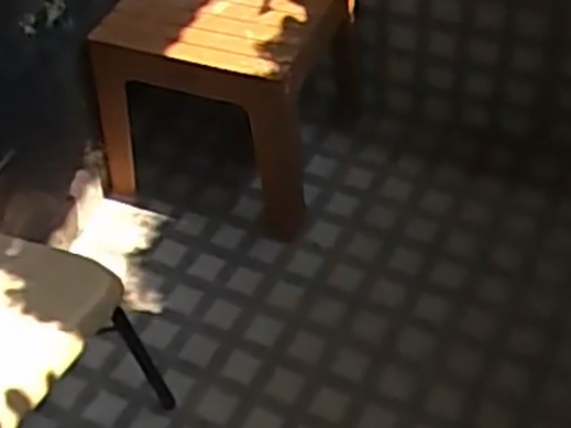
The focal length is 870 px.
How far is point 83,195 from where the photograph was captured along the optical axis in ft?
6.199

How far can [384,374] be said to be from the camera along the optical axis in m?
1.698

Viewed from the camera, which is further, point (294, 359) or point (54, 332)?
point (294, 359)

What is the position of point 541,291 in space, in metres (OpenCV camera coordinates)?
(0.516, 0.155, 1.758)

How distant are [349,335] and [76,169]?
0.655 metres

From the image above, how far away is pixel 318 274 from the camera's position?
1834 mm

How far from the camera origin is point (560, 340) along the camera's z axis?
1.675m

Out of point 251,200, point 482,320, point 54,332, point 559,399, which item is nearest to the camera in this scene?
point 54,332

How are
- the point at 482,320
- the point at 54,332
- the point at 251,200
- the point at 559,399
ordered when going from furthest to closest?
the point at 251,200 > the point at 482,320 > the point at 559,399 > the point at 54,332

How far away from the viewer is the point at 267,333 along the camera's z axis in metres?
1.765

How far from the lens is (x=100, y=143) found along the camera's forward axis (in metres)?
1.857

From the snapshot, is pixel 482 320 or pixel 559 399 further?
pixel 482 320

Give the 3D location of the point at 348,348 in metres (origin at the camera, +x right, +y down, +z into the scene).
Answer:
(0.125, 0.268, 1.742)

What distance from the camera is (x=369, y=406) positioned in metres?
1.646

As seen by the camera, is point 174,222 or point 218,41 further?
point 174,222

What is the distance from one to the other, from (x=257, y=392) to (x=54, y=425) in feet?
1.265

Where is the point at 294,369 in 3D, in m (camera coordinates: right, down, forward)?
(0.017, 0.302, 1.704)

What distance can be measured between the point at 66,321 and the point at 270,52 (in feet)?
2.200

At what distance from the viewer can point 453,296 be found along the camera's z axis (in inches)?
71.92

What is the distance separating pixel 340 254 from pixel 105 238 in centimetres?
51.0

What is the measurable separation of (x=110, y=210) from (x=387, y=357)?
26.94 inches

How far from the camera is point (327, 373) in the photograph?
1.695m

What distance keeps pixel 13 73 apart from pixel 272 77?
472 mm
